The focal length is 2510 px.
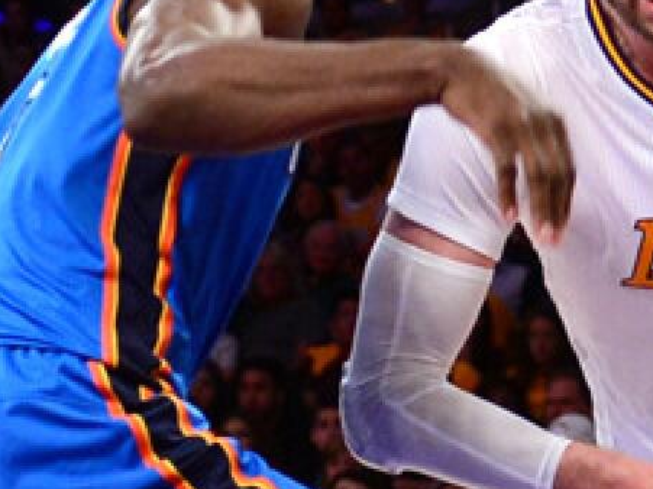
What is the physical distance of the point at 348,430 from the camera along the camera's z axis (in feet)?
12.8

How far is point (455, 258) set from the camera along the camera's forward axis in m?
3.81

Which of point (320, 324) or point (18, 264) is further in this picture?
point (320, 324)

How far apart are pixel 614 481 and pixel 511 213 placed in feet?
1.36

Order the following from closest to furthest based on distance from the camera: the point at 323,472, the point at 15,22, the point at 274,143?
the point at 274,143 < the point at 323,472 < the point at 15,22

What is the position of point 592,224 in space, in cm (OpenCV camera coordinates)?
(41, -3, 385)

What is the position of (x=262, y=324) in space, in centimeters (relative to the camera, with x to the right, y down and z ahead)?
(-28, 36, 1126)

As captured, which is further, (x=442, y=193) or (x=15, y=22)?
(x=15, y=22)

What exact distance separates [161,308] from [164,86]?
1.37ft

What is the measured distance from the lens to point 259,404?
1027cm

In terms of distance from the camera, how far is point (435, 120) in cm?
385

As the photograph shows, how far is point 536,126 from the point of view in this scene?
9.48 feet

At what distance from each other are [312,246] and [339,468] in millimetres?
1814

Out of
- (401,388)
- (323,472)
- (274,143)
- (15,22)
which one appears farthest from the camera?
(15,22)

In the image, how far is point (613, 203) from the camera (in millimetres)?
3848

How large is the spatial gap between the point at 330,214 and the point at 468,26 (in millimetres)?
1957

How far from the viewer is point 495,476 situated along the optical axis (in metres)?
3.72

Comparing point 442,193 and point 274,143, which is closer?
point 274,143

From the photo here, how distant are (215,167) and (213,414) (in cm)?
738

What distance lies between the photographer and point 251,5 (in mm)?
3122

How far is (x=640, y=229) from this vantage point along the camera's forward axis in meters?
3.83

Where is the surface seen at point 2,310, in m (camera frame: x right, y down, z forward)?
(-0.42, 0.09, 3.28)

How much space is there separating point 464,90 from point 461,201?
90cm
